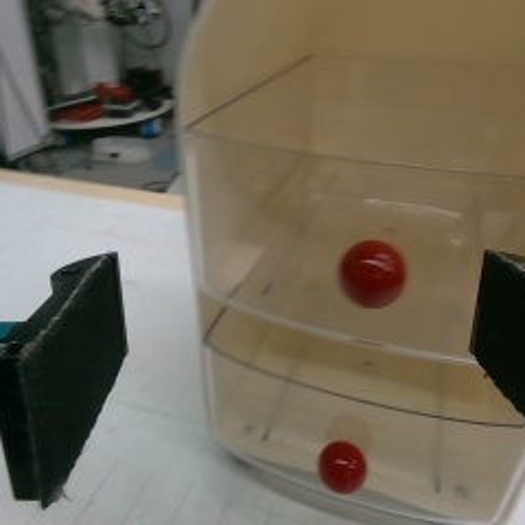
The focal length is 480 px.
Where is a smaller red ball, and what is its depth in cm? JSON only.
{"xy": [340, 464], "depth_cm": 16.1}
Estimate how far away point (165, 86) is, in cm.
278.3
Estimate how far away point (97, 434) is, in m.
0.24
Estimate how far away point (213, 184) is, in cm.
16.1
